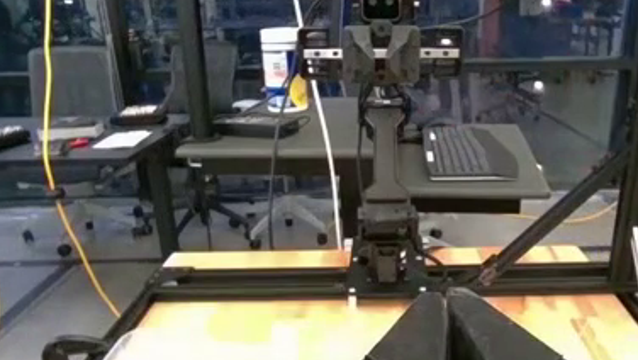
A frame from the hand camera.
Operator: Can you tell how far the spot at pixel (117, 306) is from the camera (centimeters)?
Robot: 261.0 cm
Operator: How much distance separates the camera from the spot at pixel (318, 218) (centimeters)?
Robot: 338.5 cm
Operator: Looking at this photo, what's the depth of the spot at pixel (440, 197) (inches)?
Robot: 43.6 in
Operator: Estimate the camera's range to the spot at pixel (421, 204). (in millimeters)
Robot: 1121 mm
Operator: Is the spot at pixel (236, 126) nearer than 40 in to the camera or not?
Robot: No
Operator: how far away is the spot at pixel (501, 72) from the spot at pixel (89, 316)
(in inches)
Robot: 109.2 in
